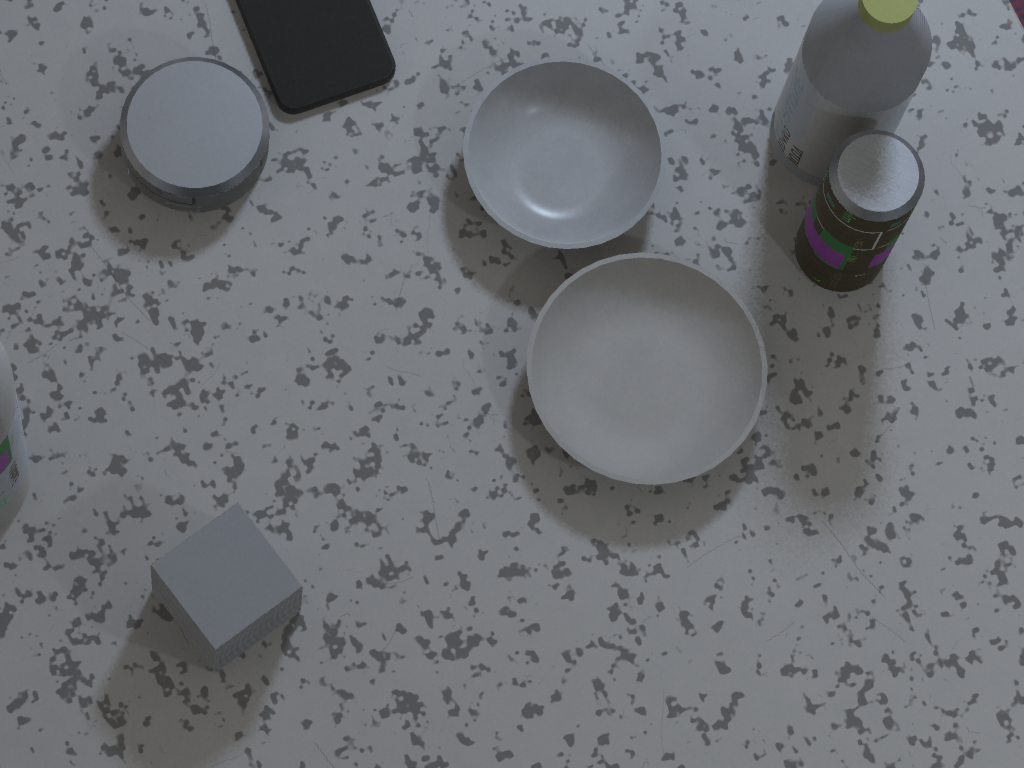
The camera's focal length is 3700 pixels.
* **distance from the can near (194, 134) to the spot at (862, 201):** 38 centimeters
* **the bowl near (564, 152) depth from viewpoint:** 215 centimeters
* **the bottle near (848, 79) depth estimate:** 201 centimeters
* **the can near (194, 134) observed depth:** 210 centimeters
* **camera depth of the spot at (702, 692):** 207 centimeters
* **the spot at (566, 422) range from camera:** 209 centimeters
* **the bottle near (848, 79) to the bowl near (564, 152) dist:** 21 centimeters
